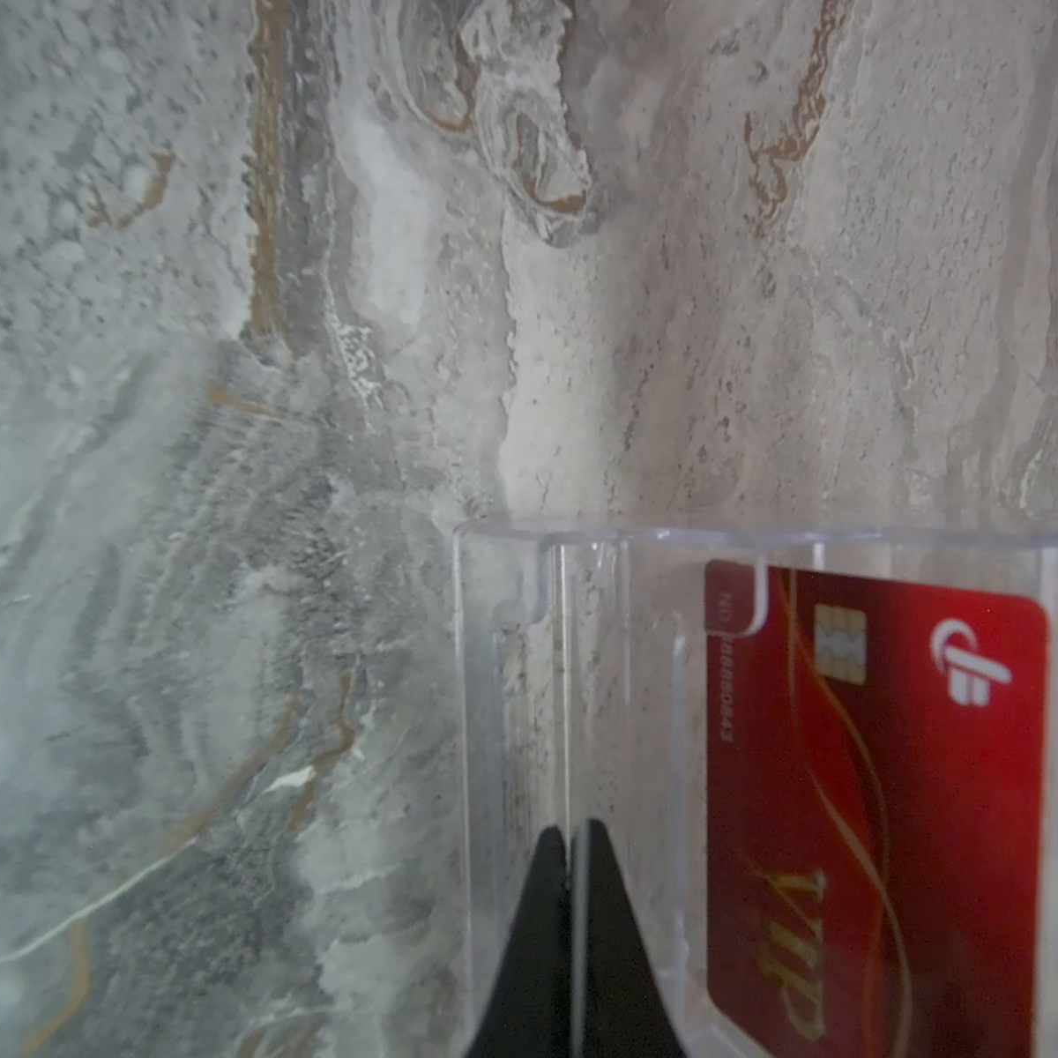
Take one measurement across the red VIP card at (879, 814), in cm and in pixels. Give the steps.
Physical span: about 5.3 cm
Edges: (708, 808), (1040, 821)
Span in the image = sqrt((1040 - 708)^2 + (821 - 808)^2) = 332 px
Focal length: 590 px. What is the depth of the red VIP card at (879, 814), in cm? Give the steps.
Depth = focal length * physical span / span in the image = 590 * 5.3 / 332 = 9.4 cm
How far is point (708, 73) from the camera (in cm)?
14.1
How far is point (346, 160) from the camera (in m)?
0.108
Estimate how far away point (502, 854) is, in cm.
12.7
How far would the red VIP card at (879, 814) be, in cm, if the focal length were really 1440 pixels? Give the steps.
Depth = focal length * physical span / span in the image = 1440 * 5.3 / 332 = 23.0 cm
